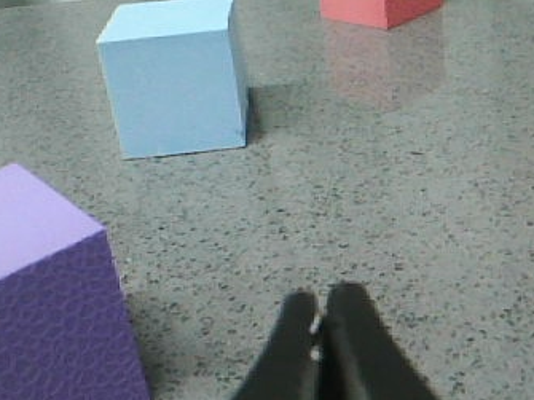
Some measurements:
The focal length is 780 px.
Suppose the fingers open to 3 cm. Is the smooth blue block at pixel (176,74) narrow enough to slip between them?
No.

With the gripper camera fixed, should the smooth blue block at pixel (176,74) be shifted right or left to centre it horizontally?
Right.

